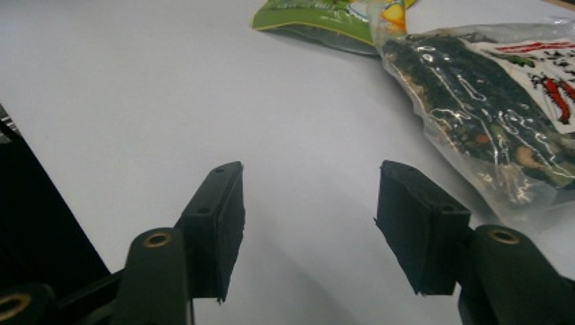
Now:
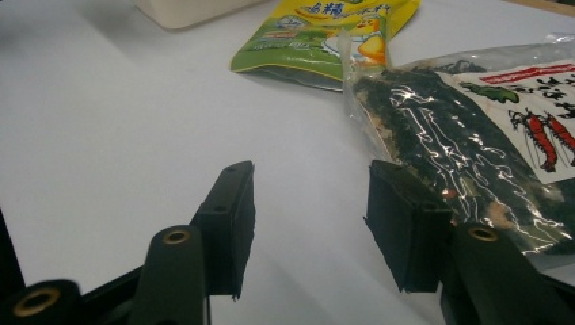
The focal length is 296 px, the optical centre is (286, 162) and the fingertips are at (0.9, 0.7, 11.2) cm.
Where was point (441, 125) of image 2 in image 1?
[470, 82]
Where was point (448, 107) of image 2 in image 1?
[475, 67]
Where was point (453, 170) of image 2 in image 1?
[484, 119]
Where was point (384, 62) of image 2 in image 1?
[404, 29]
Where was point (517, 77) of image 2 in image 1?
[526, 49]
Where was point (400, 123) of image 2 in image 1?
[432, 80]
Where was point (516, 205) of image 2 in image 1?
[541, 149]
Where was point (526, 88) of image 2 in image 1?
[538, 57]
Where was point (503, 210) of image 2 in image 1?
[530, 153]
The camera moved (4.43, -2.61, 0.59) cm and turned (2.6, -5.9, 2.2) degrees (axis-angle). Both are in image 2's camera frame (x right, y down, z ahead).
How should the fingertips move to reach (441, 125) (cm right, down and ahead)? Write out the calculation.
Same point in image 1: (470, 82)
Lens distortion: small
Without the rotation = (470, 82) rotated by (-2.6, 5.9, -2.2) degrees = (509, 83)
Disparity in x = 509 - 441 = 68 px
Pixels from centre = 509 - 286 = 223 px
Depth = (focal length * move right - pixels from centre * move ahead) / disparity = (296 * 4.43 - 223 * 0.59) / 68 = (1311.28 - 131.57) / 68 = 1179.71 / 68 = 17.3 cm
Right of the camera = (x - centre x) * depth / focal length = (441 - 286) * 17.3 / 296 = 9.1 cm
Down from the camera = (y - centre y) * depth / focal length = (125 - 162) * 17.3 / 296 = -2.2 cm
From the fingertips = (right, down, depth) - fingertips = (9.1, -2.2, 17.3) - (0.9, 0.7, 11.2) = (8.2, -2.9, 6.1) cm
Is that point where the fingertips would close? no
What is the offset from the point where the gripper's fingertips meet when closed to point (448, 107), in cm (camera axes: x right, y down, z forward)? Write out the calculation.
Same point in image 1: (475, 67)
Lens distortion: small
Without the rotation = (475, 67) rotated by (-2.6, 5.9, -2.2) degrees = (514, 67)
Disparity in x = 514 - 448 = 66 px
Pixels from centre = 514 - 286 = 228 px
Depth = (focal length * move right - pixels from centre * move ahead) / disparity = (296 * 4.43 - 228 * 0.59) / 66 = (1311.28 - 134.52) / 66 = 1176.76 / 66 = 17.8 cm
Right of the camera = (x - centre x) * depth / focal length = (448 - 286) * 17.8 / 296 = 9.7 cm
Down from the camera = (y - centre y) * depth / focal length = (107 - 162) * 17.8 / 296 = -3.3 cm
From the fingertips = (right, down, depth) - fingertips = (9.7, -3.3, 17.8) - (0.9, 0.7, 11.2) = (8.8, -4.0, 6.6) cm
Is that point where the fingertips would close? no
